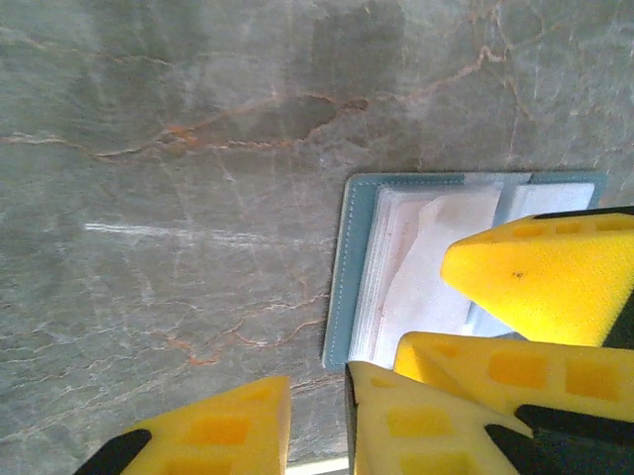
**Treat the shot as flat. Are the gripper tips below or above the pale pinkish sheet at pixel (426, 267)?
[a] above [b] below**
[b] below

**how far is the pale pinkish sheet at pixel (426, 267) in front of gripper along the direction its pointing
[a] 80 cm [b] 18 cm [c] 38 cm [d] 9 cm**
[d] 9 cm

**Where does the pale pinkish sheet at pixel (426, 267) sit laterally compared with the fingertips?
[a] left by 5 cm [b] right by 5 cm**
[b] right by 5 cm

